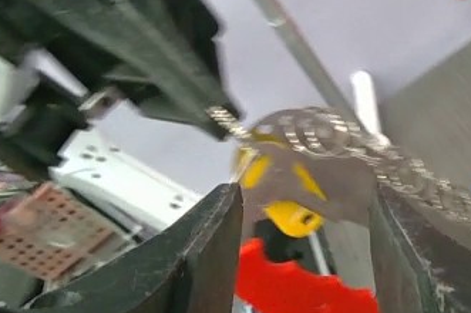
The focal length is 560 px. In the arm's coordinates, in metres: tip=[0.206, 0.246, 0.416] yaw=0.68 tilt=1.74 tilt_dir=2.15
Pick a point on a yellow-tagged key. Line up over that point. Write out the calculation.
Yellow-tagged key: pixel (293, 219)
Where the gripper would land: below the image
Error right in the image ≈ -0.037 m
Error up in the image ≈ 0.045 m
Image right, in the arm's axes = (cos(yaw), sin(yaw)) = (cos(0.68), sin(0.68)) = (0.778, 0.629)
Image up, in the arm's axes = (-sin(yaw), cos(yaw)) = (-0.629, 0.778)
Move = error right × image right + error up × image up = -0.037 × (0.778, 0.629) + 0.045 × (-0.629, 0.778) = (-0.057, 0.012) m
Goal = tip + move = (0.206, 0.246) + (-0.057, 0.012) = (0.149, 0.258) m
Length of the move = √((-0.057)² + 0.012²) = 0.058 m
Already lined up (within 0.02 m)? 0.058 ≥ 0.02, so no
